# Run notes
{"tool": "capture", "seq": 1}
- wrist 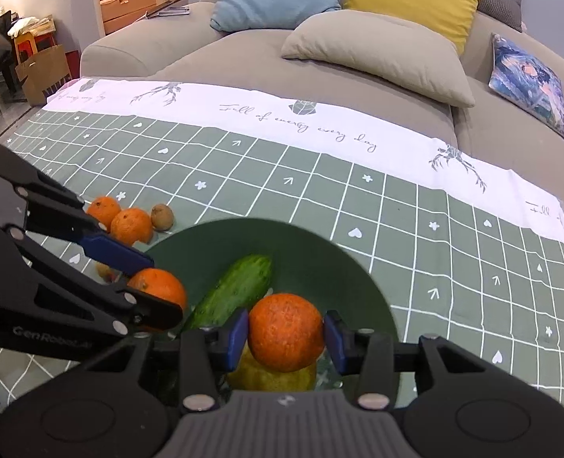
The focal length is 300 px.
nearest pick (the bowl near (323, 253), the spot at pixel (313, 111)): The bowl near (323, 253).
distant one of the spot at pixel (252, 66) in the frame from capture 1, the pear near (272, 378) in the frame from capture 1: The spot at pixel (252, 66) in the frame from capture 1.
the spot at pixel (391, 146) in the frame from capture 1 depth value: 0.440 m.
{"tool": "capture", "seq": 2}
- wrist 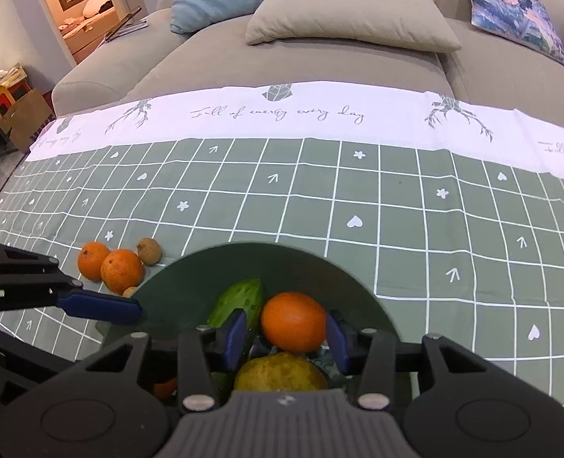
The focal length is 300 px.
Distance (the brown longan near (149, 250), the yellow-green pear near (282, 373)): 0.189 m.
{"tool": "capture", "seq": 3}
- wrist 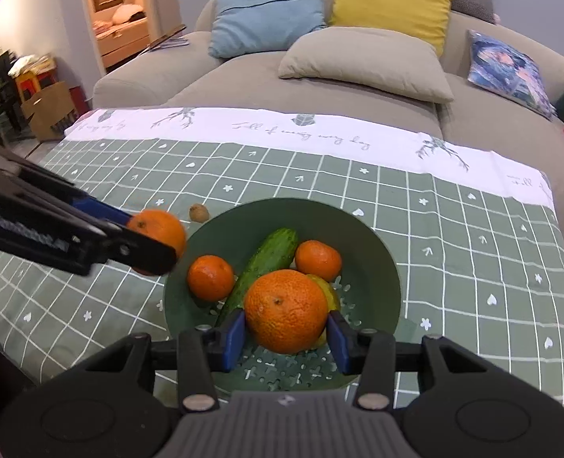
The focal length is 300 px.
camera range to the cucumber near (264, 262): 0.281 m.
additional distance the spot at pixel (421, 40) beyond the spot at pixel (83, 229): 0.683 m.
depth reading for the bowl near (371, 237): 0.268 m.
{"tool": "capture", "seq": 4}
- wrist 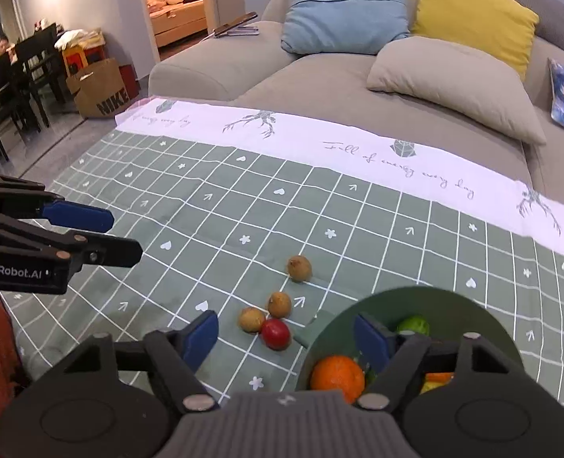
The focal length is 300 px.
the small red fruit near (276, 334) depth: 0.272 m.
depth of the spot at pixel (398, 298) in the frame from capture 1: 0.271 m.
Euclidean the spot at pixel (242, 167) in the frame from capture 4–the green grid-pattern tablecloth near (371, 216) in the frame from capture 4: 0.221 m.
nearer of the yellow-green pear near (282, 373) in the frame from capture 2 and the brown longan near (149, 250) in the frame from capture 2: The yellow-green pear.
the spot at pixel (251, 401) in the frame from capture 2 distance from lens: 0.052 m.
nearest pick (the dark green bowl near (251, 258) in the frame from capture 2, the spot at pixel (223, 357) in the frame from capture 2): The spot at pixel (223, 357) in the frame from capture 2.
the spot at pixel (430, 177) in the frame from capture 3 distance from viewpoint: 0.448 m.
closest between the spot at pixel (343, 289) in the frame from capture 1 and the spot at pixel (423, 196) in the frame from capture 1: The spot at pixel (343, 289) in the frame from capture 1.
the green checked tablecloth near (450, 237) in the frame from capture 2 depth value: 0.259 m.
